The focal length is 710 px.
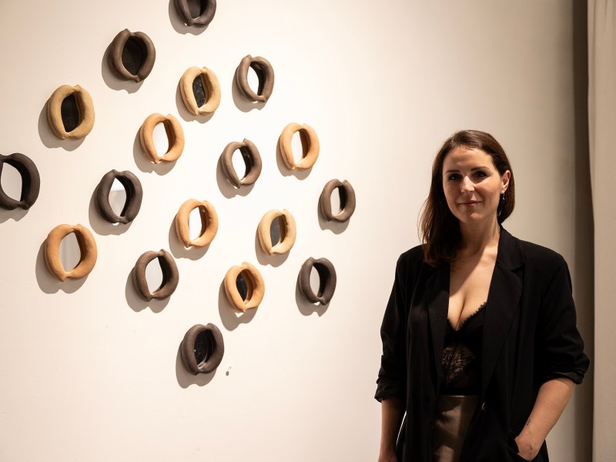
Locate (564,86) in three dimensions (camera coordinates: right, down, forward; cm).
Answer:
(109, -61, 301)

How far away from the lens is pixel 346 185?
223cm

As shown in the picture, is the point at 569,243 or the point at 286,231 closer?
the point at 286,231

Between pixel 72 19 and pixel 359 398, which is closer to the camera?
pixel 72 19

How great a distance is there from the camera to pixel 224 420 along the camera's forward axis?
1940 millimetres

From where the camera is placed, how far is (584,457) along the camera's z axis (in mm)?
3006

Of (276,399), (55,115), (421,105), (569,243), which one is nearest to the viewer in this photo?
(55,115)

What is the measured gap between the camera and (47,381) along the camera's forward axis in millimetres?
1627

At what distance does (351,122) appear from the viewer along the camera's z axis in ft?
7.44

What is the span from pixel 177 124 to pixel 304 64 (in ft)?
1.64

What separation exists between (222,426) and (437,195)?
848 millimetres

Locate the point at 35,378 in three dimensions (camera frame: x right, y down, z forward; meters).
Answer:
(-0.62, 0.33, 1.61)

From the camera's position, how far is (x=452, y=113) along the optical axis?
8.50 feet

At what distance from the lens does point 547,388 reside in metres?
1.64

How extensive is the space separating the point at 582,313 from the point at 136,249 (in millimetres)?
2054

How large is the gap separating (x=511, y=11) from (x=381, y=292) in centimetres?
130

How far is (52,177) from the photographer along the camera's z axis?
5.42ft

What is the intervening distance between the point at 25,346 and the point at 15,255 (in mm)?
205

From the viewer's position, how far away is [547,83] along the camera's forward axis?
2.95 metres

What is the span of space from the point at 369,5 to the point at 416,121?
0.42 m

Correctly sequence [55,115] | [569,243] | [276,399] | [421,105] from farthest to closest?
1. [569,243]
2. [421,105]
3. [276,399]
4. [55,115]

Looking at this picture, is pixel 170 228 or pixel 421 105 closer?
pixel 170 228

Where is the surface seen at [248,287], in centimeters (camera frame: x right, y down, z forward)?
(-17, 16, 201)
